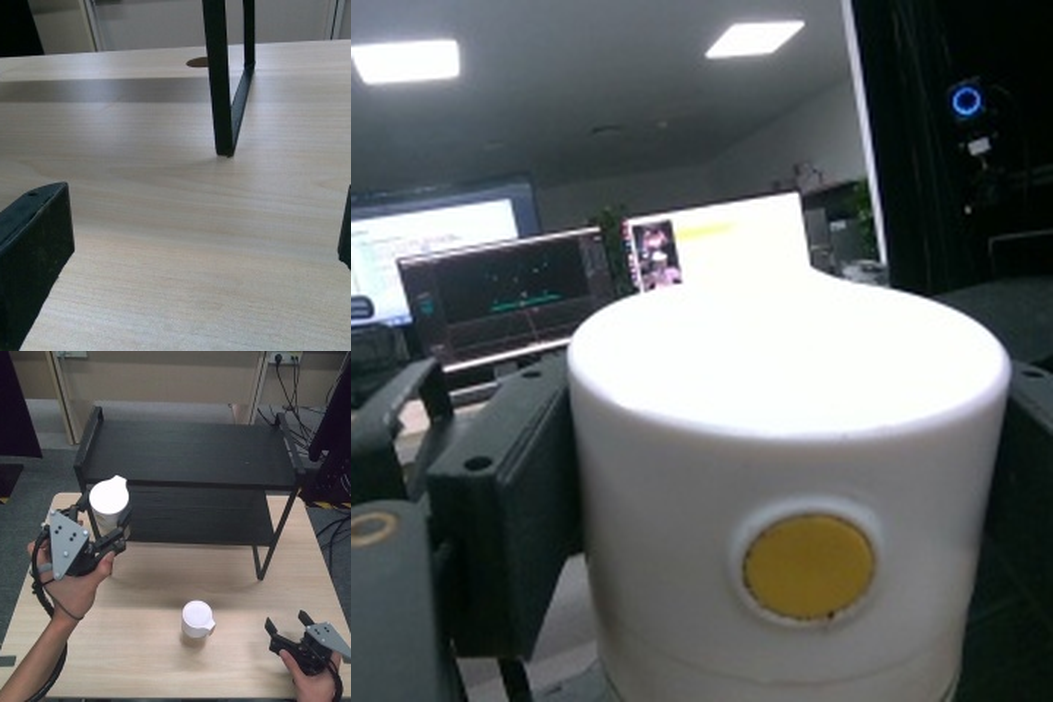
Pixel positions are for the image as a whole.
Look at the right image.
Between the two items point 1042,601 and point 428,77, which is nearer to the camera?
point 1042,601

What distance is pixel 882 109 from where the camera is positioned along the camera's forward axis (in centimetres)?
127.7

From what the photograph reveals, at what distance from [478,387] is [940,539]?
1.745m

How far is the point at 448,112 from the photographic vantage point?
4409 millimetres

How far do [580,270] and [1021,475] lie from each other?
185.8cm

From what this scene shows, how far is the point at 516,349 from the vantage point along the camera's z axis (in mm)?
1779

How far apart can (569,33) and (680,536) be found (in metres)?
4.119

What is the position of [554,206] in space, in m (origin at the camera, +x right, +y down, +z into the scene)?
(-1.365, -1.346, 5.924)

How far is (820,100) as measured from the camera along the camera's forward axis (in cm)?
515.3

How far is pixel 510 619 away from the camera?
73 mm

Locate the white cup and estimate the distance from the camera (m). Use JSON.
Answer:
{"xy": [784, 483], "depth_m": 0.067}

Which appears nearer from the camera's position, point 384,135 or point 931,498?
point 931,498

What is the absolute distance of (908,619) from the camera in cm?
7.6

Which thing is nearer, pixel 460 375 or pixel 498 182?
pixel 460 375

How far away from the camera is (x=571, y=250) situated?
1876 mm

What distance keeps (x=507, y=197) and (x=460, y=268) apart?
293.7 cm

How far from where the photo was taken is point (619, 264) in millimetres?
2043

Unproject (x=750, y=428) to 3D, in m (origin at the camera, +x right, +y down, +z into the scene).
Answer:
(0.005, 0.008, 0.067)
